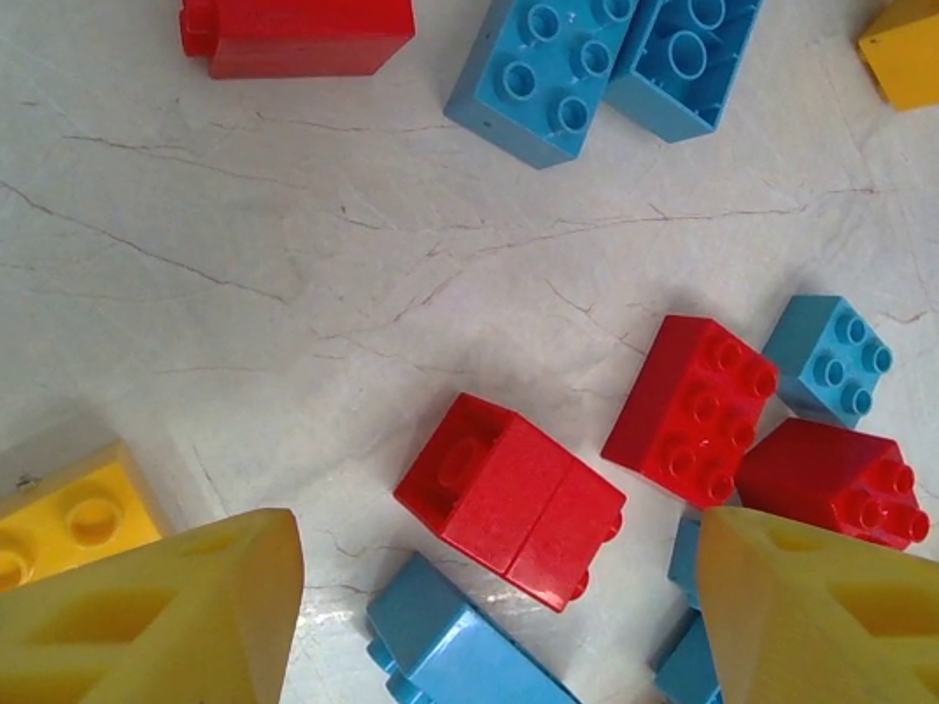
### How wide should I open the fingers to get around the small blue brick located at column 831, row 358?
0.037 meters.

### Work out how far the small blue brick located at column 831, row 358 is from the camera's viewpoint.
0.209 meters.

